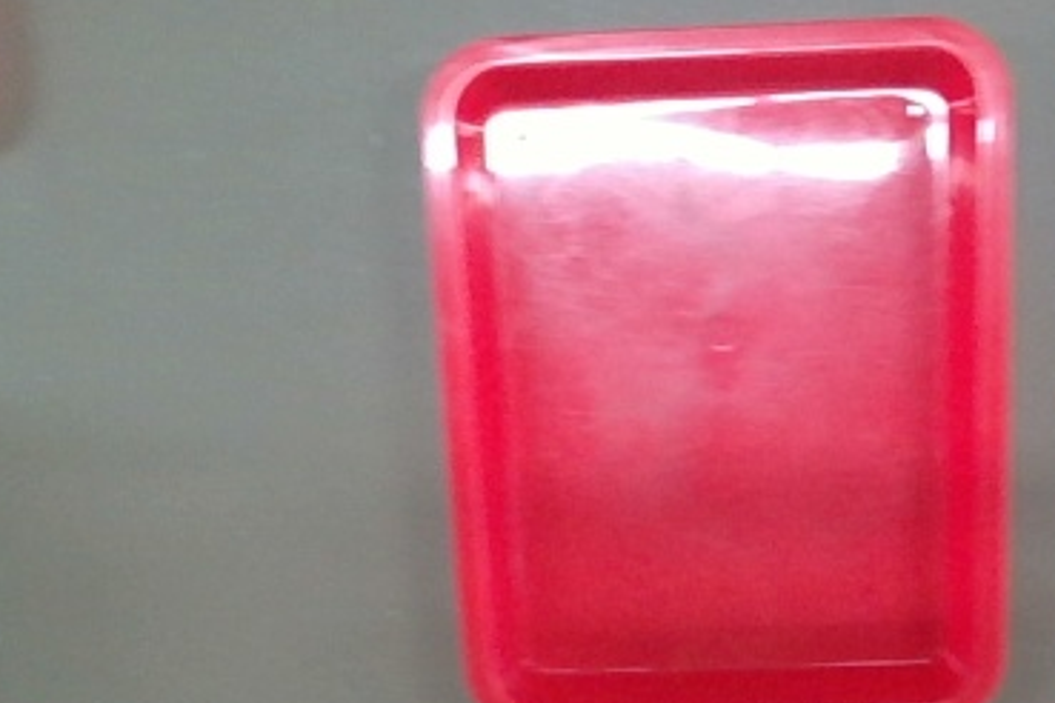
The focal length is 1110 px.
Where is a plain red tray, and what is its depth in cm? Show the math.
Pixel: (721, 244)
Edge pixels: (447, 385), (1005, 370)
Size in the image = √((1005 − 447)² + (385 − 370)²) = 558 px
Physical size ≈ 26.3 cm
Distance from the camera = focal length × physical size / size in the image = 1110 × 26.3 / 558 = 52.3 cm
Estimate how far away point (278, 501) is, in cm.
56.7
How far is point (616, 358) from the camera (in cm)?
54.7
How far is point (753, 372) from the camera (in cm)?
54.6
